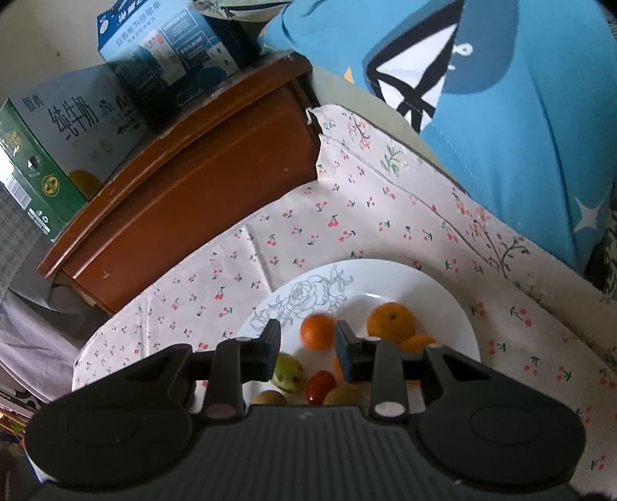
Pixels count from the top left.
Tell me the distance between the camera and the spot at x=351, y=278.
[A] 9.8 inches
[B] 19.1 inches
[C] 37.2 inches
[A]
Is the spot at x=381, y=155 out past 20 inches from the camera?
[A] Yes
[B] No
[B]
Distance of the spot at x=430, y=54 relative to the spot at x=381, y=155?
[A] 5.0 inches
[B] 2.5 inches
[A]
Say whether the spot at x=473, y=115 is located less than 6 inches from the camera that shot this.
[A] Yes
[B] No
[A]
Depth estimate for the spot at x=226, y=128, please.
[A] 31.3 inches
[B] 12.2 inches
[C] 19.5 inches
[B]
